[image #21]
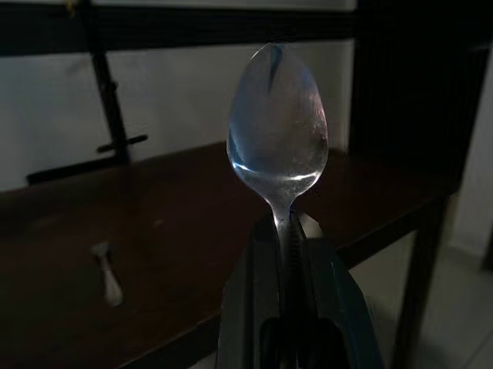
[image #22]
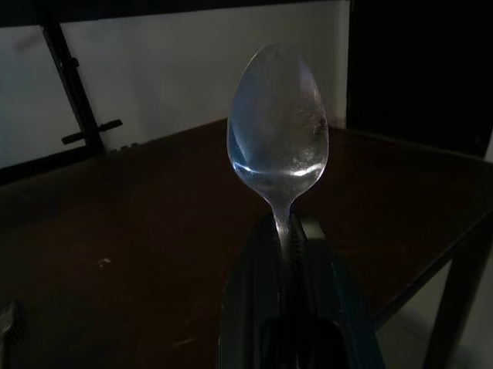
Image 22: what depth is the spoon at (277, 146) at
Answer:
Approx. 4.6 inches
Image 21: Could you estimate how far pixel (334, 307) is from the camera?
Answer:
Approx. 2.8 inches
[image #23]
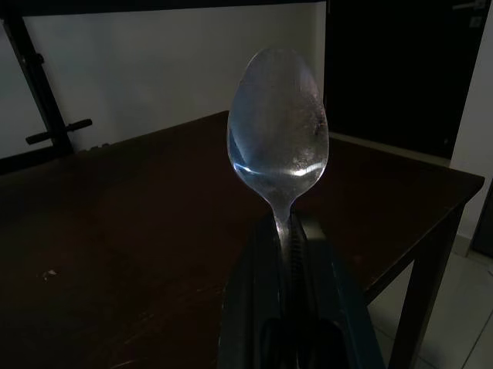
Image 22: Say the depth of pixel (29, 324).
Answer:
Approx. 11.5 inches
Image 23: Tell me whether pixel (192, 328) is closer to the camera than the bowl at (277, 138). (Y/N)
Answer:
N
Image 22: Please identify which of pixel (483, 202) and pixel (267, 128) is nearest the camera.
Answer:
Pixel (267, 128)
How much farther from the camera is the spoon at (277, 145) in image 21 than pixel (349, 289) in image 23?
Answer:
1.8 inches
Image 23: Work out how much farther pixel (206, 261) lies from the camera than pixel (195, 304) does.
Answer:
Approx. 2.1 inches
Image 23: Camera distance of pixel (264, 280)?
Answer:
Approx. 3.0 inches
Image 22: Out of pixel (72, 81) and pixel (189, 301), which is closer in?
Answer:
Pixel (189, 301)
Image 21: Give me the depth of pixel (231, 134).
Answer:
Approx. 5.0 inches
